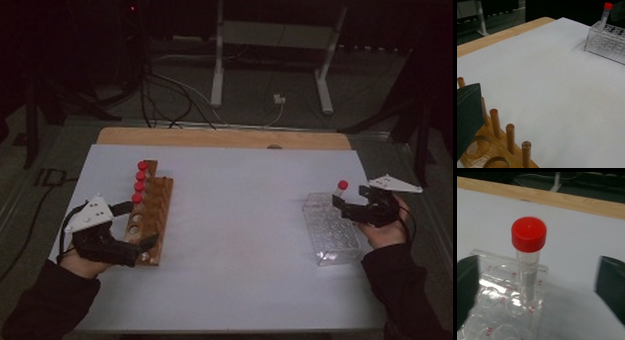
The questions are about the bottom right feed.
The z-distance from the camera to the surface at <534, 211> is 0.31 metres.
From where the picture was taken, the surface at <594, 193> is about 1.55 metres away.
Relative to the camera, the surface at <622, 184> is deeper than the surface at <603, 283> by 1.60 metres.
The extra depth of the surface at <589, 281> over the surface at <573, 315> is 0.03 metres.
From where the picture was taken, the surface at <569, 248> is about 0.25 metres away.
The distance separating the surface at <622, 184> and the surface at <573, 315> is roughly 1.89 metres.
